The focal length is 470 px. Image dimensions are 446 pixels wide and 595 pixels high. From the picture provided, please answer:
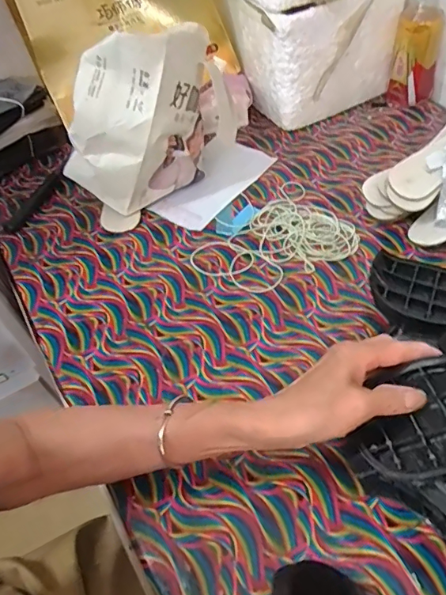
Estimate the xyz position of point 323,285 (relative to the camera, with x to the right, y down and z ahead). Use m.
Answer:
(0.127, -0.016, 0.584)

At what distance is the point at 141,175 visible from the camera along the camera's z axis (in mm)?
669

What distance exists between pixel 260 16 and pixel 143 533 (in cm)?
72.9

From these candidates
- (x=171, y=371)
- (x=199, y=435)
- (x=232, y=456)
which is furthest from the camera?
(x=171, y=371)

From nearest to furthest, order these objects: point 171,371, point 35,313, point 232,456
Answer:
1. point 232,456
2. point 171,371
3. point 35,313

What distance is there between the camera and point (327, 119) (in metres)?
0.83

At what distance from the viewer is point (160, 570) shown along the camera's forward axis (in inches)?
16.23

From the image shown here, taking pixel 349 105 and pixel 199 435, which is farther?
pixel 349 105

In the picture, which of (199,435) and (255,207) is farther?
(255,207)

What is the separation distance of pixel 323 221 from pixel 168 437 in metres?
0.41

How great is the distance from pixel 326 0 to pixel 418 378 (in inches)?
23.79

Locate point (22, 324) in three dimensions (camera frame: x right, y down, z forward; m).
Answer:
(-0.342, 0.046, 0.815)

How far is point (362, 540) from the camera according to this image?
40.3 cm

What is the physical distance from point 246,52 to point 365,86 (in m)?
0.23

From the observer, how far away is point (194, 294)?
603 millimetres

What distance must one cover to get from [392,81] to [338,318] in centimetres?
51.8

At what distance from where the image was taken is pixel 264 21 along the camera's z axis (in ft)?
2.36

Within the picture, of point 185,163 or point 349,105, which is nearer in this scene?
point 185,163

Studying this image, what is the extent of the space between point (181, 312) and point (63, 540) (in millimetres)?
295

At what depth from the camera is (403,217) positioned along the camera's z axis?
2.058 ft

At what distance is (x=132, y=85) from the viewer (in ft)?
1.99

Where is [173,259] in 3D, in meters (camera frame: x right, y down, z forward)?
(-0.068, -0.054, 0.650)

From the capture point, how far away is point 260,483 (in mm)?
443
